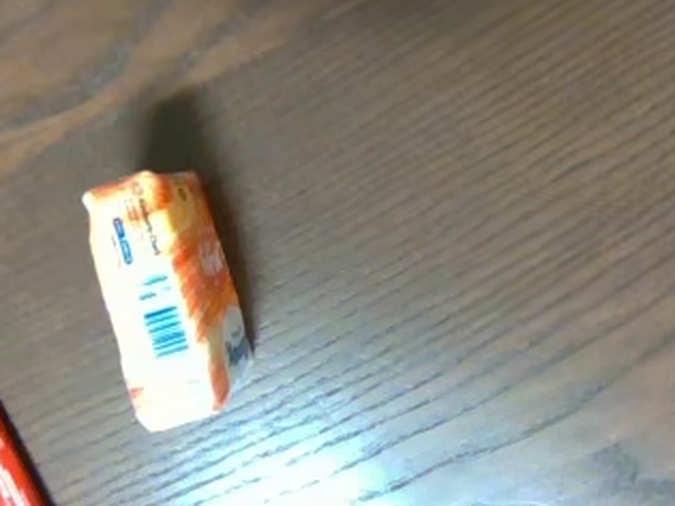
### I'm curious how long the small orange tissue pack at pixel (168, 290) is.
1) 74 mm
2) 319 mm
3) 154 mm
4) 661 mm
1

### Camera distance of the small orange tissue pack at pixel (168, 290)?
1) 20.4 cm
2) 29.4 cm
1

